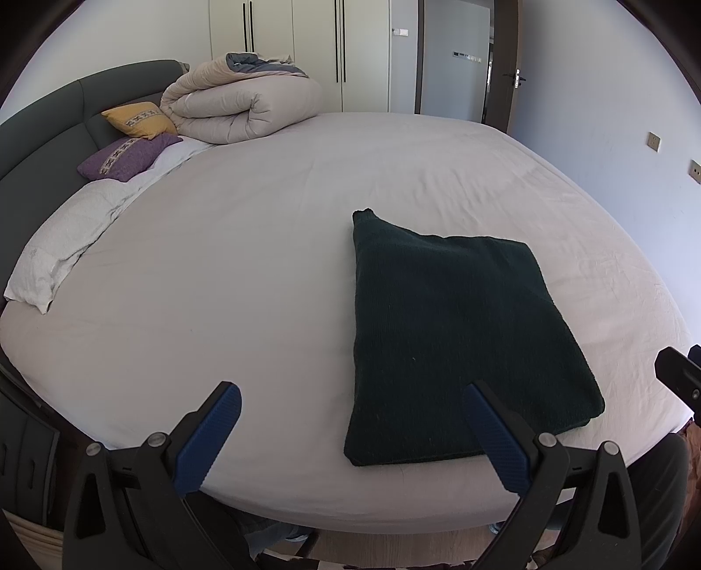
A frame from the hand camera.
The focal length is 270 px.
Query: Tell me which of the spot at [395, 143] and the spot at [442, 197] sits nearer to the lens.
Result: spot at [442, 197]
Query: Along the viewing direction, how far away is the spot at [339, 365]? (in millimeters) Just the number.
Result: 237
Query: Is the gap between the camera and the spot at [249, 489] smaller than 400 mm? Yes or no?
Result: Yes
Query: Measure how far the spot at [432, 203] and the spot at [339, 365] are from each other. (in millimeters) Just the number.
Result: 342
Query: What's the depth of the spot at [359, 358] in this frame? (in millimeters) Just the number.
Result: 229
Query: Along the viewing direction, how far away is the spot at [224, 258]? (in millimeters) Just the number.
Result: 345
Query: Distance of the spot at [249, 489] relative to the spot at [442, 197]? (in millimeters) Just the number.
Result: 518
Query: Please tell me the depth of the spot at [432, 203] as seen from the camera. (in millimeters) Just the number.
Result: 436
